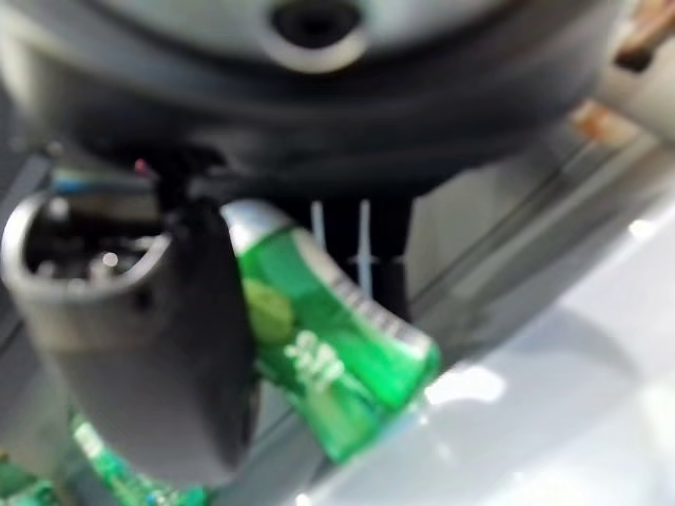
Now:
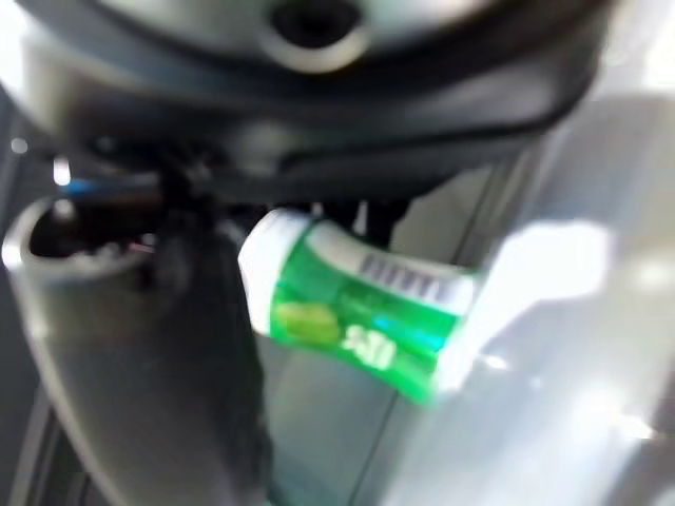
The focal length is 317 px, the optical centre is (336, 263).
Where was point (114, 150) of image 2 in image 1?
on the gripper
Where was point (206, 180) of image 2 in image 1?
on the gripper
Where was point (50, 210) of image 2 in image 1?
on the gripper
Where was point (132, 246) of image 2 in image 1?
on the gripper
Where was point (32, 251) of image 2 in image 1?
on the gripper
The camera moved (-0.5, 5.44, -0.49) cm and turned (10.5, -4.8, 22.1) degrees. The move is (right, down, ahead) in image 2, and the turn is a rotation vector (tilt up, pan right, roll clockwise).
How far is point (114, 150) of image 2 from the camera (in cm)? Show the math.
In image 1: it moves with the camera, so can't triangulate
Estimated depth ≈ 5.4 cm
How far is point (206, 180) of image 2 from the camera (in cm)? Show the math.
In image 1: it moves with the camera, so can't triangulate
Estimated depth ≈ 6.3 cm
